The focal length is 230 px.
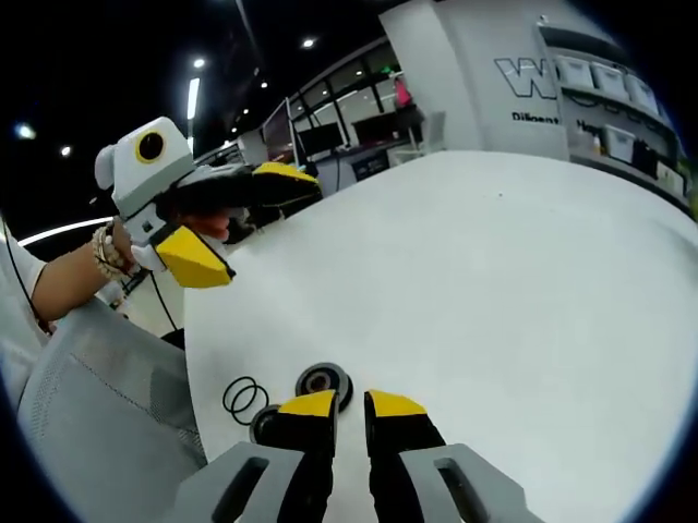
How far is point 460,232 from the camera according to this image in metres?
0.304

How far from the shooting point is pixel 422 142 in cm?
189.0

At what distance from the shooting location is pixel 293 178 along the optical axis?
0.486 feet

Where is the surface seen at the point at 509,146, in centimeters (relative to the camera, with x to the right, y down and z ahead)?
(74.9, -61.8, 77.5)

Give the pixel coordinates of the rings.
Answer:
(245, 398)

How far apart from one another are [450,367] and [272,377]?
157 mm

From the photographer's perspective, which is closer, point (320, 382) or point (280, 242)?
point (320, 382)

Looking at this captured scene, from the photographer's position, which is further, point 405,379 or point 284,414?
point 405,379

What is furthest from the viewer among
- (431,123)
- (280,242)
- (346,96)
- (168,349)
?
(346,96)

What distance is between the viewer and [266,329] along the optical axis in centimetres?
25.5

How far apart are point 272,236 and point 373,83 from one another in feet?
11.615

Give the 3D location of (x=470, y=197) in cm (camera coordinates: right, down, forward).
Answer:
(23.6, -15.7, 39.7)

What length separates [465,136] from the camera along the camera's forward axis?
1580 mm

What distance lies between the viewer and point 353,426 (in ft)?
0.455

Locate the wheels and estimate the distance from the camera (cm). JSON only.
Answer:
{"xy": [324, 381], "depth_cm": 15.5}

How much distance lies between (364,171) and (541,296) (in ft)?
7.024

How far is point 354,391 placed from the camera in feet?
0.534

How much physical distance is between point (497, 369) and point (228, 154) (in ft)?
19.350

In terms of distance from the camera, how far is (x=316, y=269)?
334 millimetres
